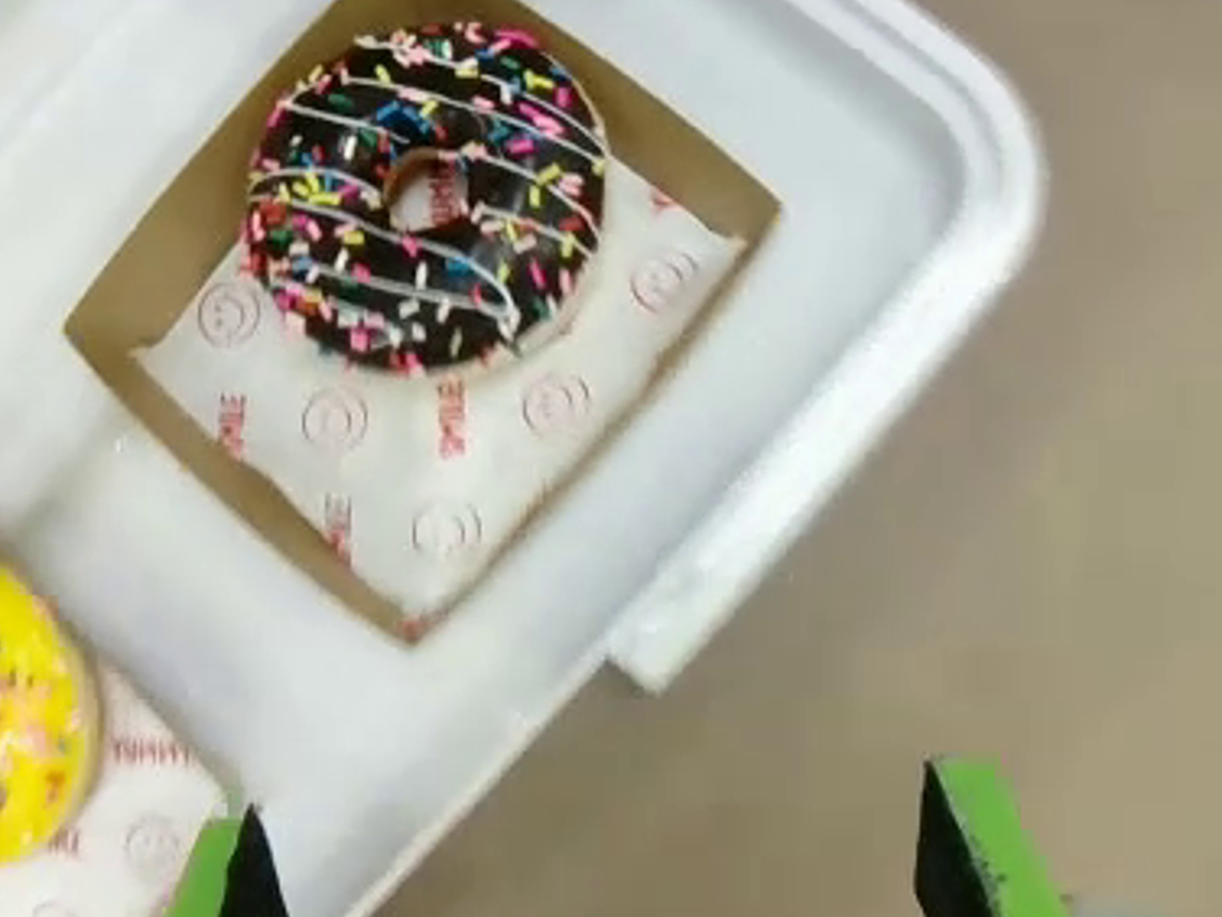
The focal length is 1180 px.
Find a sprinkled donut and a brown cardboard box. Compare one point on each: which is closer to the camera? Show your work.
Sprinkled donut: at (469, 99), depth ≈ 27.8 cm
Brown cardboard box: at (186, 229), depth ≈ 30.6 cm
Depths: 27.8 < 30.6
Closer to the camera: sprinkled donut
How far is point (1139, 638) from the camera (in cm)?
29.1
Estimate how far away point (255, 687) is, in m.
0.310
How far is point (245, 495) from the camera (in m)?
0.290
